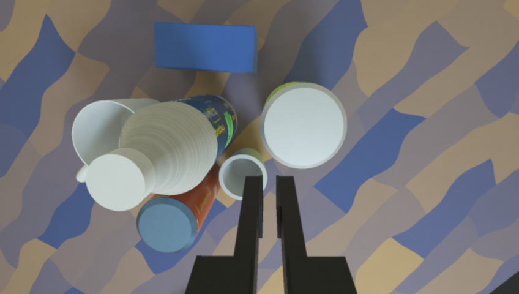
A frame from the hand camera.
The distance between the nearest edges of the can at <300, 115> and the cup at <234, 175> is 2.3cm.
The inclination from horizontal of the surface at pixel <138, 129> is 64 degrees.
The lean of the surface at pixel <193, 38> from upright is 90 degrees.
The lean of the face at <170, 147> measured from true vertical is 26 degrees.
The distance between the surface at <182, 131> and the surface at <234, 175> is 17.1cm.
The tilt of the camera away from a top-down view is 14 degrees.
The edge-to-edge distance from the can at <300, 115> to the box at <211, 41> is 2.8cm.
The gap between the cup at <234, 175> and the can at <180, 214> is 0.7cm.
